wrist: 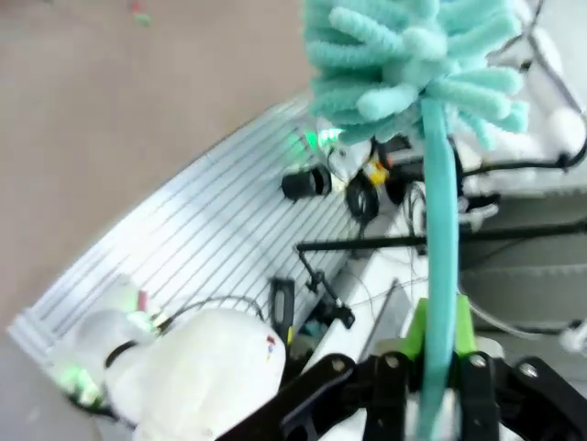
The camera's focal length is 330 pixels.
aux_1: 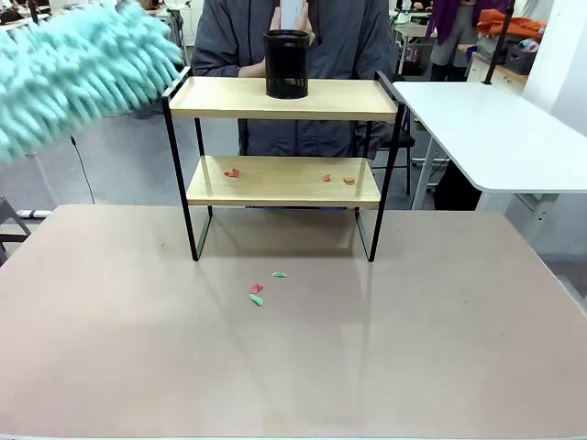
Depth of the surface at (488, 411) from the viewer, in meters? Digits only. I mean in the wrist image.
0.069

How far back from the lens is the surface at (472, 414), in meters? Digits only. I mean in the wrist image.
0.070

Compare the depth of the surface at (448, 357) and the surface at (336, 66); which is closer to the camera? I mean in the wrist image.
surface at (448, 357)

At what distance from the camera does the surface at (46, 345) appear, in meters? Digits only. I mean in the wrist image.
0.343

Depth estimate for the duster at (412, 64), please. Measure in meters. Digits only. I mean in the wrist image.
0.108

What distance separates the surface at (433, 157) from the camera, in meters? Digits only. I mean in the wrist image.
0.106

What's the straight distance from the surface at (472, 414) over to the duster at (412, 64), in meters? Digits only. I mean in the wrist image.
0.117

